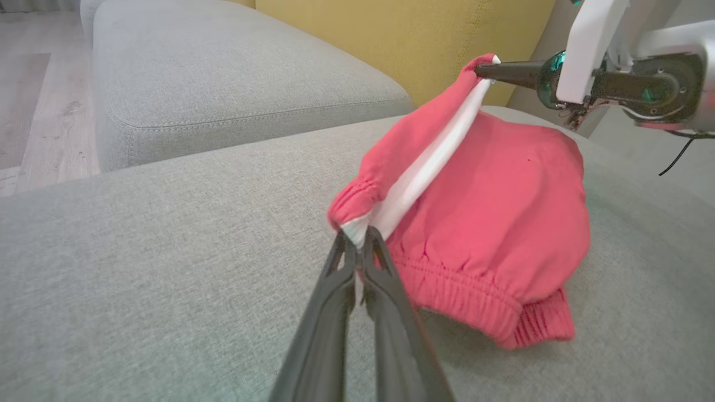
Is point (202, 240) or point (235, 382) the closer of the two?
point (235, 382)

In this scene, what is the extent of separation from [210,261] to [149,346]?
0.154 feet

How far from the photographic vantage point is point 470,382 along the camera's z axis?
0.119 metres

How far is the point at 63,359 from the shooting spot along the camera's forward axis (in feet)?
0.332

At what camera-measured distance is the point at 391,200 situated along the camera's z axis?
139mm

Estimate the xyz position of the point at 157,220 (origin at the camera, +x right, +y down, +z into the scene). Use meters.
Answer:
(-0.124, 0.004, 0.166)

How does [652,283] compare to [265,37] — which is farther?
[265,37]

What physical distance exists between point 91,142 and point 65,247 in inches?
38.21

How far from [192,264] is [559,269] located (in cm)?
19.0

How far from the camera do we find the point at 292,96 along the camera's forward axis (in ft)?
1.434

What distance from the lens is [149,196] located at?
0.596 ft

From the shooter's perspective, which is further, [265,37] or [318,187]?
[265,37]

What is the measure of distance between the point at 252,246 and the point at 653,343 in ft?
0.809

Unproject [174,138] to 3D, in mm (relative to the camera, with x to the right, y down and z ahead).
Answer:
(-235, -96, 344)

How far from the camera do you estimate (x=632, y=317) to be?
0.164 meters

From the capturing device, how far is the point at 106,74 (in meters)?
0.415

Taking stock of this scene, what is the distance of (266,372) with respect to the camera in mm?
110

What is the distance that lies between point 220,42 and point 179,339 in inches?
23.09

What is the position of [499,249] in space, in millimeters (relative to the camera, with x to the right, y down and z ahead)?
(71, 18, 135)

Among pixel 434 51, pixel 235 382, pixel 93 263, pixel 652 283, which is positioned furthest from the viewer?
pixel 434 51

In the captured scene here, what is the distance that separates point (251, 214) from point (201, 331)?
0.079 metres

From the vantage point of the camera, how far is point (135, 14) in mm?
647

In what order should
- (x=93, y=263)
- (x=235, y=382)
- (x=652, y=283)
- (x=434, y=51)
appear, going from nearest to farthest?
(x=235, y=382)
(x=93, y=263)
(x=652, y=283)
(x=434, y=51)
